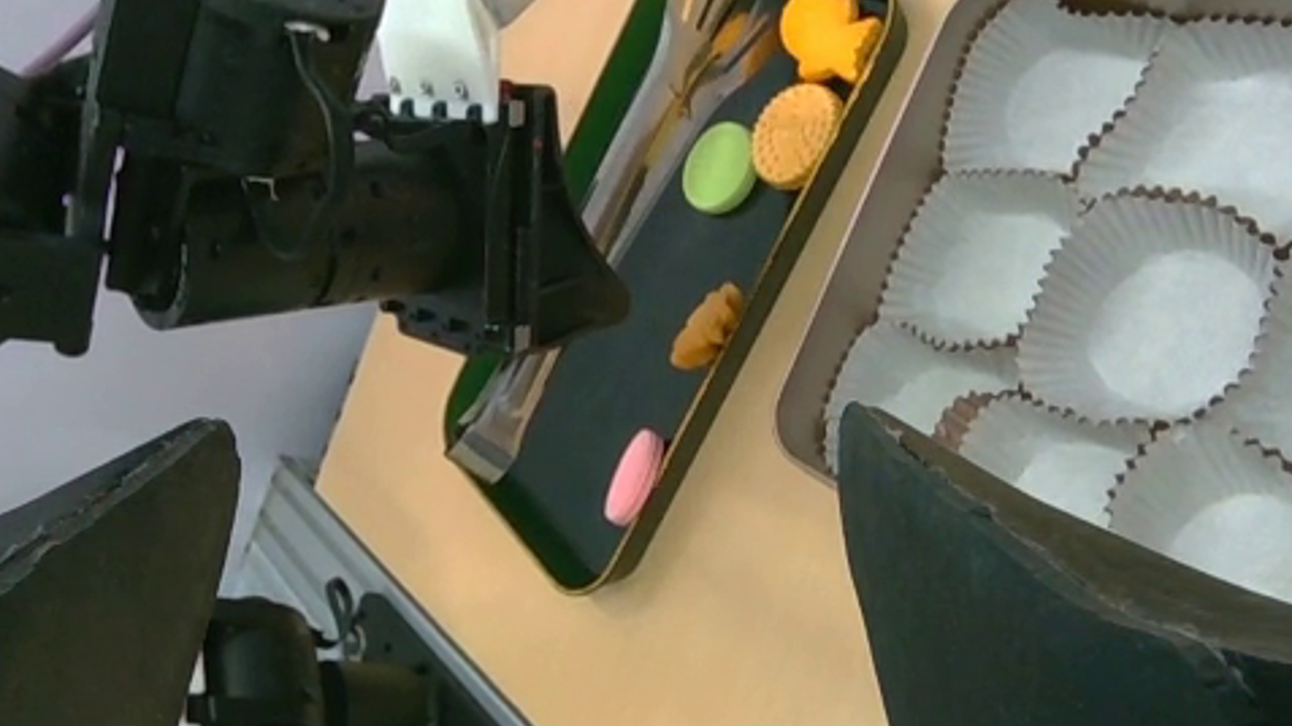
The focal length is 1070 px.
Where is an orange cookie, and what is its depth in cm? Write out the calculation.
Position in the image: (797, 123)
Edge pixels: (762, 180), (824, 84)
Span in pixels = √((824 − 762)² + (180 − 84)²) = 114 px
Real span ≈ 4.9 cm
Depth = focal length × real span ÷ span in pixels = 1070 × 4.9 ÷ 114 = 46.0 cm
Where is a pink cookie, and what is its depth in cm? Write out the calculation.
Position in the image: (640, 467)
Edge pixels: (612, 522), (656, 435)
Span in pixels = √((656 − 612)² + (522 − 435)²) = 97 px
Real span ≈ 4.4 cm
Depth = focal length × real span ÷ span in pixels = 1070 × 4.4 ÷ 97 = 48.5 cm
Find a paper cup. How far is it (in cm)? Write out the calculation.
Position in the image: (1141, 331)
Edge pixels: (1107, 420), (1190, 203)
Span in pixels = √((1190 − 1107)² + (420 − 203)²) = 232 px
Real span ≈ 7.0 cm
Depth = focal length × real span ÷ span in pixels = 1070 × 7.0 ÷ 232 = 32.3 cm
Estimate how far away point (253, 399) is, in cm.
79.1
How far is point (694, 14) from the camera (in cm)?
54.8
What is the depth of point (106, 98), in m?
0.276
